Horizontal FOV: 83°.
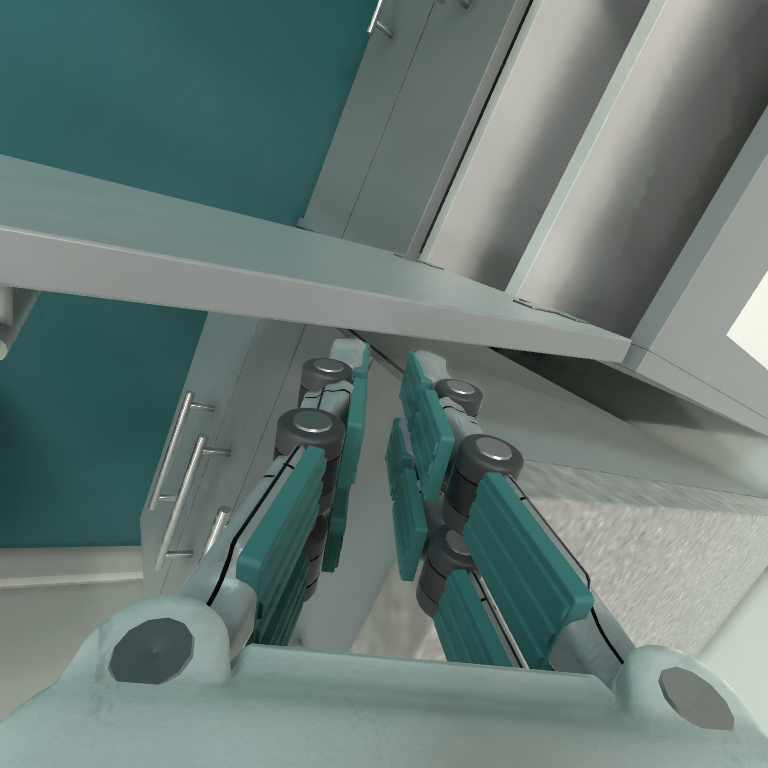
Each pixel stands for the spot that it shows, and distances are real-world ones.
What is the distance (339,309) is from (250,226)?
0.634 feet

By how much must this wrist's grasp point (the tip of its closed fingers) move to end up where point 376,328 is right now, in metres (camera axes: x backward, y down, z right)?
(-0.050, -0.041, -0.002)

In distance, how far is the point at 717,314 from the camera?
0.34 metres

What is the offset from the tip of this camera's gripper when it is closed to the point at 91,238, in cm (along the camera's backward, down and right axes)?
(1.0, -6.2, -9.2)

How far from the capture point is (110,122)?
2.380 feet

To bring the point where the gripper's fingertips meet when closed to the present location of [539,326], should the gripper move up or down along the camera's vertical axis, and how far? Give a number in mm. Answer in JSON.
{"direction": "up", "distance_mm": 49}

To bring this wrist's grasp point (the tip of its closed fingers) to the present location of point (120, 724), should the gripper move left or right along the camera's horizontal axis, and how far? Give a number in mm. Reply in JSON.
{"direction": "left", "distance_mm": 21}

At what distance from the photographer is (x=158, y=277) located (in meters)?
0.15

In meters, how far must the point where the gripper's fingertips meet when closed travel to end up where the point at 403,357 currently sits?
0.24

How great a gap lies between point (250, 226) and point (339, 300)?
19.3 cm

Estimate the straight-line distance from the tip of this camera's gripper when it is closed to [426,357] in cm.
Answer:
2.9

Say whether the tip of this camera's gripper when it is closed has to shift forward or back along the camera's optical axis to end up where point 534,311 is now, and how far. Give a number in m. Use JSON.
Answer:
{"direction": "forward", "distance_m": 0.160}

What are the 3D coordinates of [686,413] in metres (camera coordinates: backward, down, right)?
(-0.641, 0.044, 0.449)

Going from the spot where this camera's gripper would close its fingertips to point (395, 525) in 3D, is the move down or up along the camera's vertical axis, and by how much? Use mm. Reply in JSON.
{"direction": "down", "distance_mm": 29}

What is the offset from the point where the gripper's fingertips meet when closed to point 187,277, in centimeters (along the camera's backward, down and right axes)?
(-0.4, -5.3, -6.7)

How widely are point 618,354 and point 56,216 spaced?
0.32 metres

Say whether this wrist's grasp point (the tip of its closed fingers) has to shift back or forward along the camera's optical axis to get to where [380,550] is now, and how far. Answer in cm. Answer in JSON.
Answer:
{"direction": "forward", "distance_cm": 13.3}

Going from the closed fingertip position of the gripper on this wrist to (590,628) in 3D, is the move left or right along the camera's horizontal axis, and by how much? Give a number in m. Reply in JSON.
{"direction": "right", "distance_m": 0.033}

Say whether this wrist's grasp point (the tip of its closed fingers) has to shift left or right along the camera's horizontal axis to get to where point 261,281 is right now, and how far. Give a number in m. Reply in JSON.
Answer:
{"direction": "left", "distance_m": 0.045}

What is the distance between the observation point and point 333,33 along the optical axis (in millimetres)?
823
